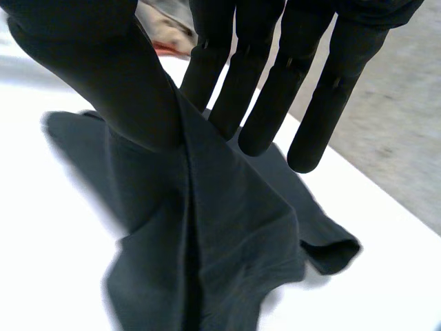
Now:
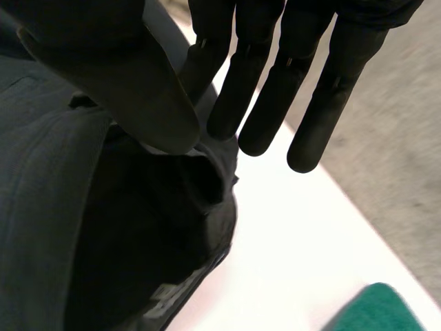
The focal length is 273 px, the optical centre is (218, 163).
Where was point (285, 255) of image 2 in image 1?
[369, 279]
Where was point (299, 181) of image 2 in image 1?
[362, 201]
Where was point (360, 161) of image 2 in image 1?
[422, 174]
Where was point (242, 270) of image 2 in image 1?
[331, 297]
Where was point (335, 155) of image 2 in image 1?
[393, 171]
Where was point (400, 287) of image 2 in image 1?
out of view
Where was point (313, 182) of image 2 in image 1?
[375, 201]
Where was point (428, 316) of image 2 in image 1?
out of view
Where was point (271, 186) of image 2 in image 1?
[336, 209]
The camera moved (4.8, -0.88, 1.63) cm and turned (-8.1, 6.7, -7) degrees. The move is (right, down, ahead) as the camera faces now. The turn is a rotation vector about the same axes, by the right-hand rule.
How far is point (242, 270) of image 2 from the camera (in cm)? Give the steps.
Same point in image 1: (331, 297)
Lens distortion: small
With the camera's turn undone = (331, 297) rotated by (8.1, -6.7, 7) degrees = (277, 258)
Parallax in x = 277 - 242 = 35 px
Pixels from centre = 277 - 218 = 59 px
Depth = (focal length * move right - pixels from centre * move ahead) / parallax = (273 * 4.8 - 59 * 1.63) / 35 = (1310.4 - 96.17) / 35 = 1214.23 / 35 = 34.7 cm
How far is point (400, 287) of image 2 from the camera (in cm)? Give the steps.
Same point in image 1: out of view, so can't triangulate
Depth by eye: about 53.7 cm
